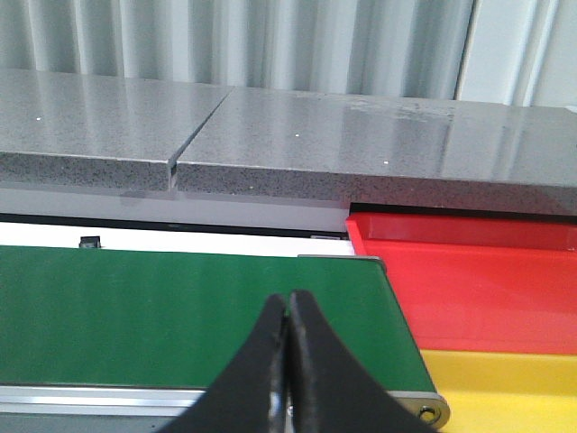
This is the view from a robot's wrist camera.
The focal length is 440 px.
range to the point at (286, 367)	87 mm
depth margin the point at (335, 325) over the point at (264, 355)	228 mm
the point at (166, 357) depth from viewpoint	272 mm
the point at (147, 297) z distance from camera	326 mm
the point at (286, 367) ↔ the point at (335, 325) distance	231 mm
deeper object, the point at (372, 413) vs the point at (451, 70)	the point at (451, 70)
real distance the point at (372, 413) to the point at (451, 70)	1114 mm
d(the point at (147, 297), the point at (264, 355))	265 mm
